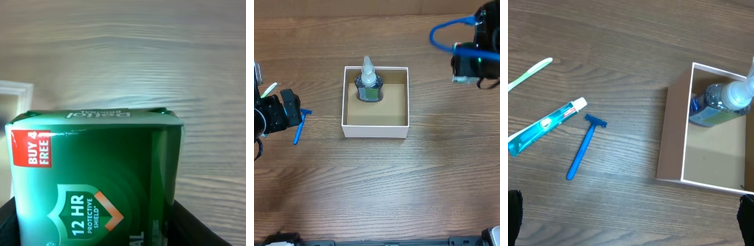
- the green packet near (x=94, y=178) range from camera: 6.4 cm
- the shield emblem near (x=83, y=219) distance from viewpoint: 6.6 cm
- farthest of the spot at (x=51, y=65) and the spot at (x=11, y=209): The spot at (x=51, y=65)
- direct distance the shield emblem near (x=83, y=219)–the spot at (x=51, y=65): 34.8 cm
